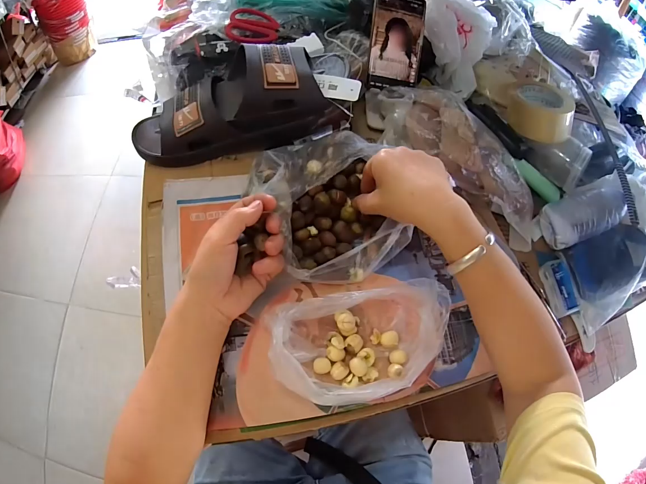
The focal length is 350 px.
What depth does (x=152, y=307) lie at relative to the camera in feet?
1.091

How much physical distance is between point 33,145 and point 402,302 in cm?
189.6

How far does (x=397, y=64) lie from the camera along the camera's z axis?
445 mm

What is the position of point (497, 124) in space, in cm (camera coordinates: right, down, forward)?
(26.7, -18.2, 45.7)

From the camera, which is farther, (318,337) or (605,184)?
(605,184)

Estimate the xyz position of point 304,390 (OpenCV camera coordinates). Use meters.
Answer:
(-0.014, 0.127, 0.277)

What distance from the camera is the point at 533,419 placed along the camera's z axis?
0.230 m

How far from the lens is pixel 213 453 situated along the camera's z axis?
1.497ft

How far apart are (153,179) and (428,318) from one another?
0.367m

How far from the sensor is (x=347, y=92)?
0.387m

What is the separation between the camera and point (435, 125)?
0.415 m

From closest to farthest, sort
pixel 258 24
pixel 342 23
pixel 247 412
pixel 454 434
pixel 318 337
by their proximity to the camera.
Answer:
pixel 247 412 < pixel 318 337 < pixel 258 24 < pixel 342 23 < pixel 454 434

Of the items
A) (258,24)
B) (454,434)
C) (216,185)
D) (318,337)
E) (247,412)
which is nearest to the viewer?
(247,412)

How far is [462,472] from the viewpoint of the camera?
3.006ft

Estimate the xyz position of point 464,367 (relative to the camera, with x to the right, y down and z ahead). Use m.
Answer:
(0.155, 0.132, 0.332)

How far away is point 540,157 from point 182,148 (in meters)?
0.535

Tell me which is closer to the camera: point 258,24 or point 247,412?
point 247,412

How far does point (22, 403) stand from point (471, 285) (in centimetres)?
140.0

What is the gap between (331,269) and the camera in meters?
0.346

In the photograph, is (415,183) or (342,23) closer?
(415,183)

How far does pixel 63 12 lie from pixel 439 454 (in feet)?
9.580

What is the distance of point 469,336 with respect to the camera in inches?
13.68

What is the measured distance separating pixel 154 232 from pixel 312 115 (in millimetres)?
234
